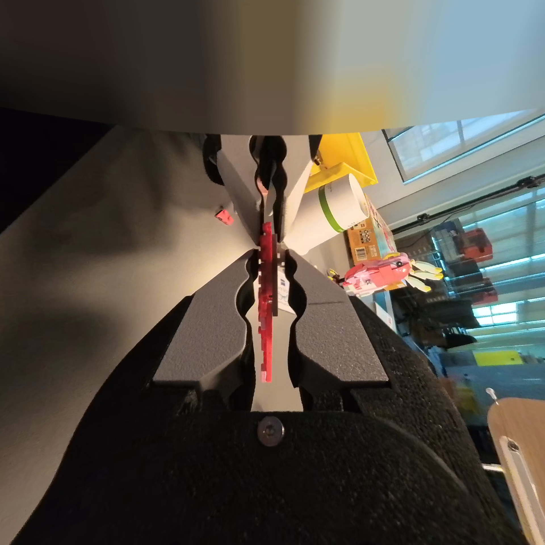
Input: What's the depth to pixel x=17, y=132? Give it in metres.
Output: 0.13 m.
Input: camera to pixel x=526, y=318 distance pls
Give it in metres.
Output: 4.66 m.
Input: Can you tell how far pixel x=7, y=156 is from the camera? Give it in metres.
Output: 0.13 m.
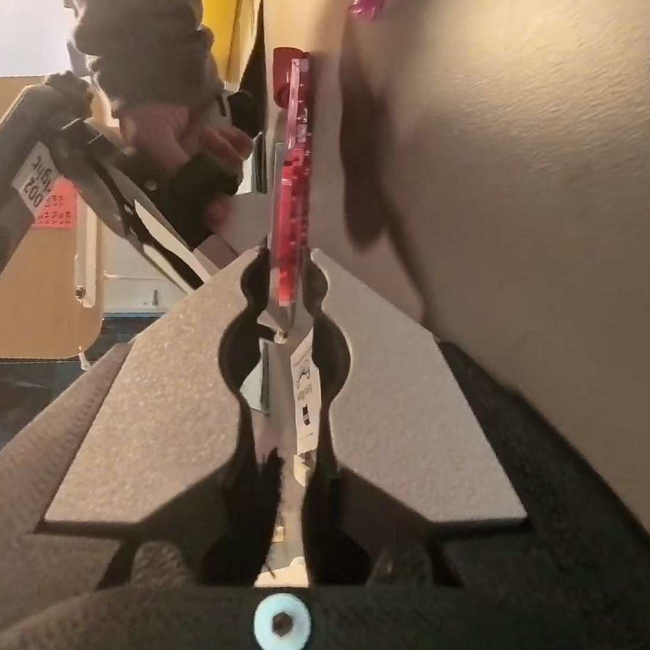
Input: What's the depth to pixel x=463, y=423? Give it in metres.
Output: 0.08 m.
Input: camera to pixel x=596, y=289 distance pls
Give it in metres.
Output: 0.08 m.
Input: Can you tell how far pixel x=127, y=137 is from the camera? Give it in metres.
Output: 0.25 m.
